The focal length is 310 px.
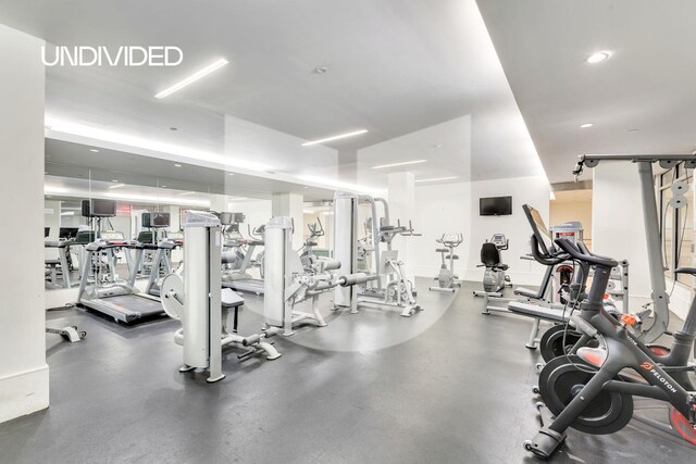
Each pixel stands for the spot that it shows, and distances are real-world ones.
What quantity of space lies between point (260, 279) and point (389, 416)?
5554mm

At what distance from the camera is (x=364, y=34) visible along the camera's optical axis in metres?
2.33

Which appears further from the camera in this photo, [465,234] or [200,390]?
[465,234]

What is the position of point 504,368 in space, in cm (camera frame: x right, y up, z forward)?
(144, -126, 288)

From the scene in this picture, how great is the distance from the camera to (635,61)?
2.36m

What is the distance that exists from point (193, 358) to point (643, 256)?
6759 mm

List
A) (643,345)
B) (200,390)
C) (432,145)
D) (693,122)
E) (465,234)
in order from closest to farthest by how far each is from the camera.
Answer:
(643,345)
(200,390)
(693,122)
(432,145)
(465,234)

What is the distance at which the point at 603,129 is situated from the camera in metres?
3.91

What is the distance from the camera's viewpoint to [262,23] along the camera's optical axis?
221cm

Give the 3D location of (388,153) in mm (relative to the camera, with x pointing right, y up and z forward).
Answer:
(763, 1465, 5852)

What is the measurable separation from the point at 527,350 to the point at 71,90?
5.62 m

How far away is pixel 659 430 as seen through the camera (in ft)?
6.54

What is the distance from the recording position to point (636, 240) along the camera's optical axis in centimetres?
526

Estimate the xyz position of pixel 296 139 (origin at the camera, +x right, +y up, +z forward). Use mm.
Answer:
(-833, 1491, 5047)

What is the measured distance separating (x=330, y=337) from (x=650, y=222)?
318 centimetres

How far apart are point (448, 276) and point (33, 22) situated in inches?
270

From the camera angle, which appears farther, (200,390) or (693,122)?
(693,122)

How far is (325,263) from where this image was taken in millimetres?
4590

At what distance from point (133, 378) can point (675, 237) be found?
8.06 meters

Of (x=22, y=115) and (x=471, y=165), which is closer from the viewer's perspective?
(x=22, y=115)

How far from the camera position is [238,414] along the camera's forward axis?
212 centimetres

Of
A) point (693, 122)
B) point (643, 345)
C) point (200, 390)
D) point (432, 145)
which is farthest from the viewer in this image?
point (432, 145)

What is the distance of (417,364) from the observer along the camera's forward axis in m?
2.96
